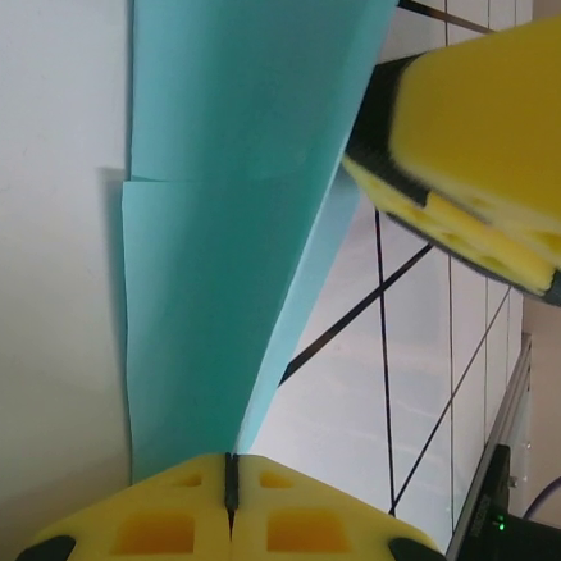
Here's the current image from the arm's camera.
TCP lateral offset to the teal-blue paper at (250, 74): 0.003 meters to the right
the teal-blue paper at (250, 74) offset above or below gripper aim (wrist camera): 0.068 meters up
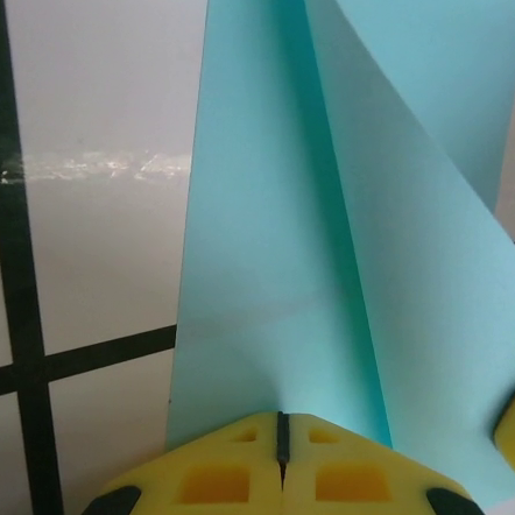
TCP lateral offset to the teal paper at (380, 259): 0.017 meters to the right
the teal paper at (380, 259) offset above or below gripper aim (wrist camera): 0.038 meters up
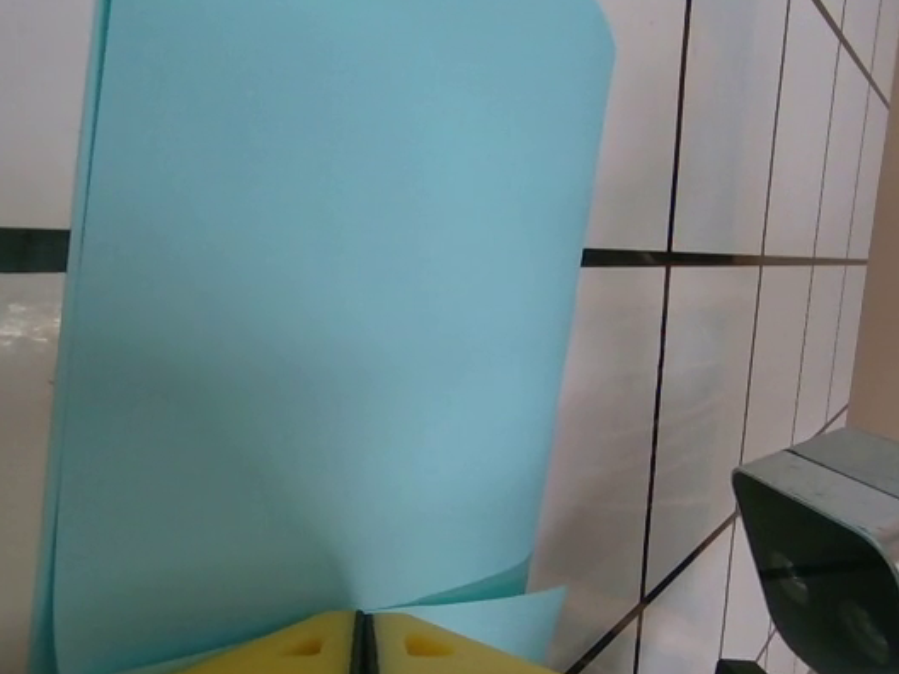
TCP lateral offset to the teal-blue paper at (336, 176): 0.004 meters to the left
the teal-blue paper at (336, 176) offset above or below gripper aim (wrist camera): 0.059 meters up
